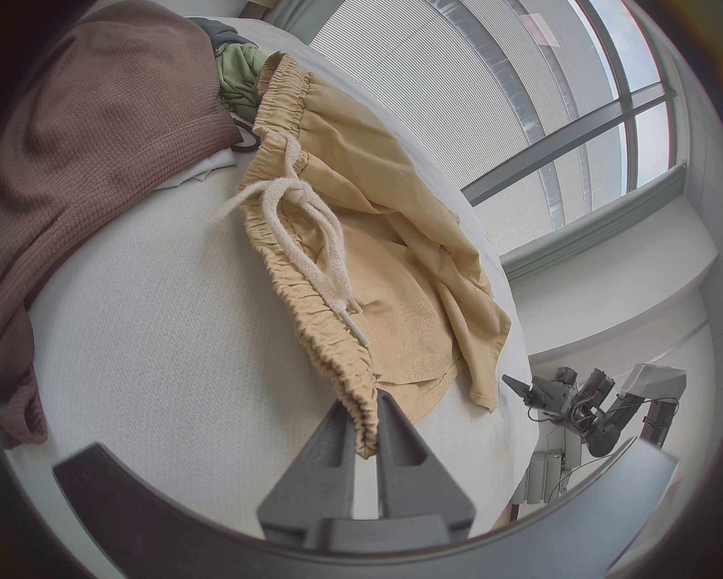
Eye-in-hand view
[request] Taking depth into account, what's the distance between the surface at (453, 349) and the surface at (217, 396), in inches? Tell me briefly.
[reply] Estimated: 9.1 inches.
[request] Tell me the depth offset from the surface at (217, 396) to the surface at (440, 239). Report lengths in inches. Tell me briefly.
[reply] 4.2 inches more distance.
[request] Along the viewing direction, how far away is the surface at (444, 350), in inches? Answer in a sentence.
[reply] The camera is 7.4 inches from the surface at (444, 350).
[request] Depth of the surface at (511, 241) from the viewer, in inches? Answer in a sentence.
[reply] I'd estimate 55.8 inches.
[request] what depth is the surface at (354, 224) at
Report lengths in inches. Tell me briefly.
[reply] Roughly 5.9 inches from the viewpoint.
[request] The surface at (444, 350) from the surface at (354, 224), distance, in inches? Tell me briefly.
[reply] Roughly 5.9 inches in a straight line.
